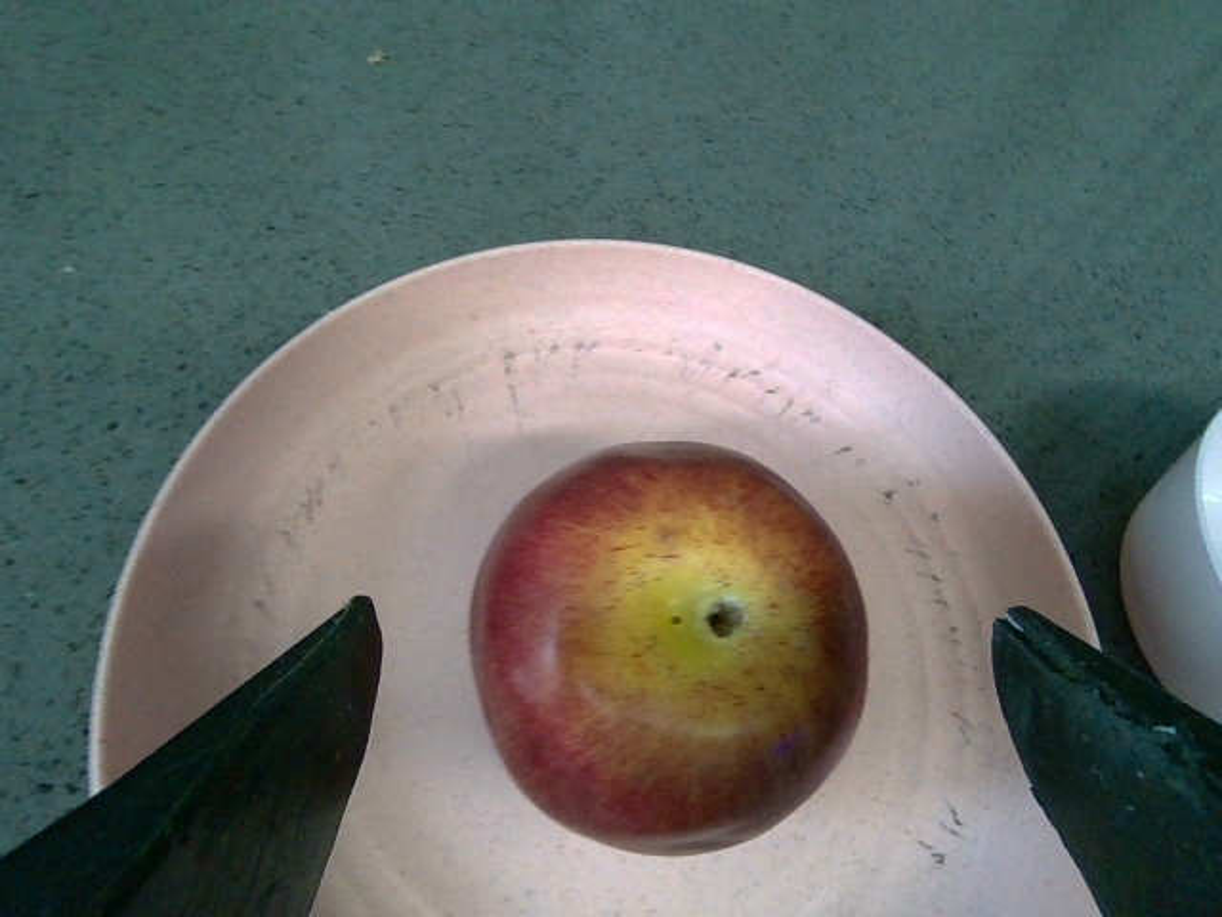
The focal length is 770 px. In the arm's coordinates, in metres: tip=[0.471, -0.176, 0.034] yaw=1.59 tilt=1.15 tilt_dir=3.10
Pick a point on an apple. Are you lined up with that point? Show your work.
Apple: at (669, 612)
Where the gripper would land if lowered straight down: (643, 686)
Offset right in the picture ≈ 0.004 m
Offset up in the picture ≈ 0.012 m
Picture right, in the arm's axes = (cos(yaw), sin(yaw)) = (cos(1.59), sin(1.59)) = (-0.019, 1.000)
Picture up, in the arm's axes = (-sin(yaw), cos(yaw)) = (-1.000, -0.019)
Move = offset right × picture right + offset up × picture up = 0.004 × (-0.019, 1.000) + 0.012 × (-1.000, -0.019) = (-0.012, 0.004) m
Goal = tip + move = (0.471, -0.176) + (-0.012, 0.004) = (0.459, -0.172) m
Length of the move = √((-0.012)² + 0.004²) = 0.013 m
Lined up (within 0.02 m)? 0.013 < 0.02, so yes
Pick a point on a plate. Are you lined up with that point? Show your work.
Plate: at (363, 467)
Where the gripper would land if lowered straight down: (643, 686)
Offset right in the picture ≈ -0.063 m
Offset up in the picture ≈ 0.077 m
Picture right, in the arm's axes = (cos(yaw), sin(yaw)) = (cos(1.59), sin(1.59)) = (-0.019, 1.000)
Picture up, in the arm's axes = (-sin(yaw), cos(yaw)) = (-1.000, -0.019)
Move = offset right × picture right + offset up × picture up = -0.063 × (-0.019, 1.000) + 0.077 × (-1.000, -0.019) = (-0.076, -0.064) m
Goal = tip + move = (0.471, -0.176) + (-0.076, -0.064) = (0.395, -0.240) m
Length of the move = √((-0.076)² + (-0.064)²) = 0.099 m
Lined up (within 0.02 m)? 0.099 ≥ 0.02, so no
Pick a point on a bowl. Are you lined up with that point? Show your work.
Bowl: at (1173, 535)
Where the gripper would land if lowered straight down: (643, 686)
Offset right in the picture ≈ 0.146 m
Offset up in the picture ≈ 0.059 m
Picture right, in the arm's axes = (cos(yaw), sin(yaw)) = (cos(1.59), sin(1.59)) = (-0.019, 1.000)
Picture up, in the arm's axes = (-sin(yaw), cos(yaw)) = (-1.000, -0.019)
Move = offset right × picture right + offset up × picture up = 0.146 × (-0.019, 1.000) + 0.059 × (-1.000, -0.019) = (-0.062, 0.145) m
Goal = tip + move = (0.471, -0.176) + (-0.062, 0.145) = (0.409, -0.031) m
Length of the move = √((-0.062)² + 0.145²) = 0.158 m
Lined up (within 0.02 m)? 0.158 ≥ 0.02, so no
